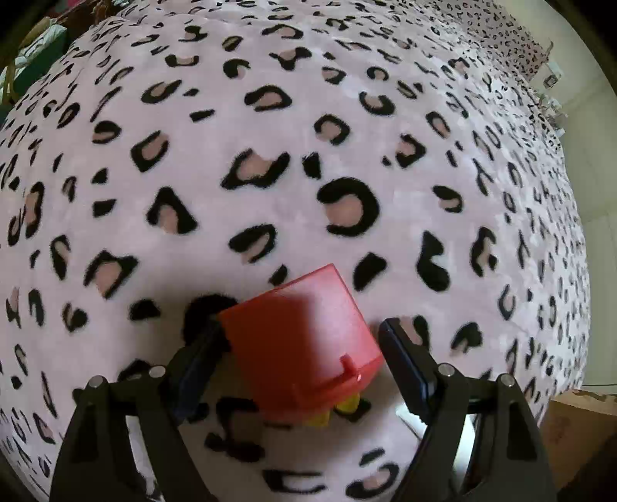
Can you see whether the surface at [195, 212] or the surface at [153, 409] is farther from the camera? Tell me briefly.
Farther: the surface at [195, 212]
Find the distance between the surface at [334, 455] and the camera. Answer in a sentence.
It's 9.9 centimetres away.
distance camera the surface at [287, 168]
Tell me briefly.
12.7 centimetres from the camera.
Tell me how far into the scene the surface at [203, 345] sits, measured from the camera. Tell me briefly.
Roughly 8.4 centimetres.
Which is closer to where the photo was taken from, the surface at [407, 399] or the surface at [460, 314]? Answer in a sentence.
The surface at [407, 399] is closer.
